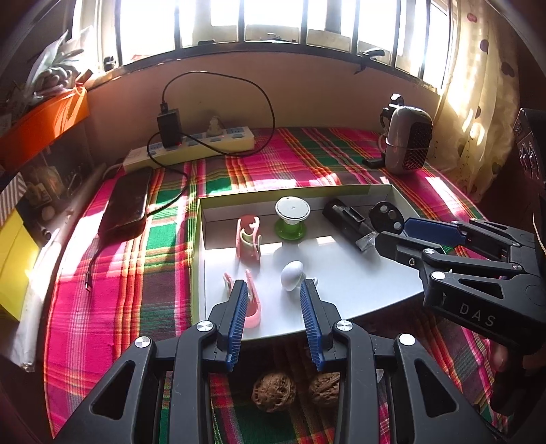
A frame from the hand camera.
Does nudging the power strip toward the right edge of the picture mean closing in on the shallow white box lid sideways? yes
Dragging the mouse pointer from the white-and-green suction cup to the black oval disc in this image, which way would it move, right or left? right
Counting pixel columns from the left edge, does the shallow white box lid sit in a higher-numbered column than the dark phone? yes
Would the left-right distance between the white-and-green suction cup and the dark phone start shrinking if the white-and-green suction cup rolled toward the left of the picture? yes
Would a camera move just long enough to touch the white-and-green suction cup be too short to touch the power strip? yes
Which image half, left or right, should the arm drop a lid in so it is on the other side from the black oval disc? left
